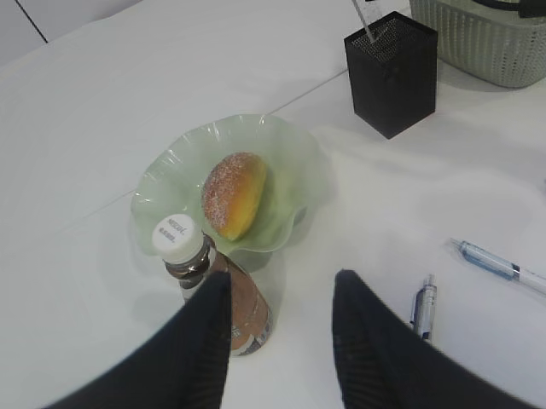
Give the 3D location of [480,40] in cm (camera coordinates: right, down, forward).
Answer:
(23.6, -17.1, 48.3)

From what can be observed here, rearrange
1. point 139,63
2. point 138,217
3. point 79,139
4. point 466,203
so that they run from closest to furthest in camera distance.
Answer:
point 466,203 → point 138,217 → point 79,139 → point 139,63

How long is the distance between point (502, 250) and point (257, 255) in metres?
0.24

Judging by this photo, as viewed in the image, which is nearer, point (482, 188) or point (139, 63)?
point (482, 188)

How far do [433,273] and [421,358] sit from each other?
0.34 meters

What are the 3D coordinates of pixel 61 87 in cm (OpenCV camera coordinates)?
(-40.3, -19.7, 80.6)

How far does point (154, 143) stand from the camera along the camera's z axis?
623 mm

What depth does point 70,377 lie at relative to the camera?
417 millimetres

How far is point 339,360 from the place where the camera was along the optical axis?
110 mm

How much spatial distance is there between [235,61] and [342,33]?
0.597 feet

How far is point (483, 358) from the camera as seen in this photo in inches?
13.16

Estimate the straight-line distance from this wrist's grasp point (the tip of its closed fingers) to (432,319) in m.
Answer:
0.28

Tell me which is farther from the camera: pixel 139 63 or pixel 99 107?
pixel 139 63

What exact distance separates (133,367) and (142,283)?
1.373 ft

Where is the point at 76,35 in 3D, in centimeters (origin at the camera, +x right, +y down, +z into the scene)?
(-43.9, -34.6, 94.3)

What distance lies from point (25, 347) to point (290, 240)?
0.31 m

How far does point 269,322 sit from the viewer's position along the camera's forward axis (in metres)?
0.38

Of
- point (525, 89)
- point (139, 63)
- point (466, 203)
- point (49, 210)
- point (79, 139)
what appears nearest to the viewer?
point (466, 203)

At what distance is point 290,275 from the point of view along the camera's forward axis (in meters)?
0.42

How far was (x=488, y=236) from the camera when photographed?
0.40 m

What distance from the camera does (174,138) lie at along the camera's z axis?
0.62 m

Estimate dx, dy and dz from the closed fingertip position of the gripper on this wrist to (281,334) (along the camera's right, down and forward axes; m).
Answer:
(0.005, 0.101, 0.268)

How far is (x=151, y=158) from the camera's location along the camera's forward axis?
602 mm

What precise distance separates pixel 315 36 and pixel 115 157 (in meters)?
0.37

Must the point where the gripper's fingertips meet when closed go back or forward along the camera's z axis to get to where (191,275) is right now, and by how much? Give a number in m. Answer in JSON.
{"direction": "forward", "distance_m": 0.174}

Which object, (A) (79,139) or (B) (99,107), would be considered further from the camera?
(B) (99,107)

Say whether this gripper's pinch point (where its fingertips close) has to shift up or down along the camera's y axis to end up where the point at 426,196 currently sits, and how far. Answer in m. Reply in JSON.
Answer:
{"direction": "up", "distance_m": 0.026}
